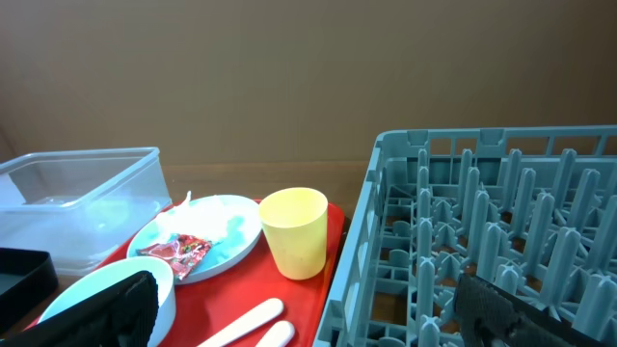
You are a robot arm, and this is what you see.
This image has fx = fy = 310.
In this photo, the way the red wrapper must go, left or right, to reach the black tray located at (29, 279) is left.
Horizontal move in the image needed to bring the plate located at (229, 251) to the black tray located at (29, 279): left.
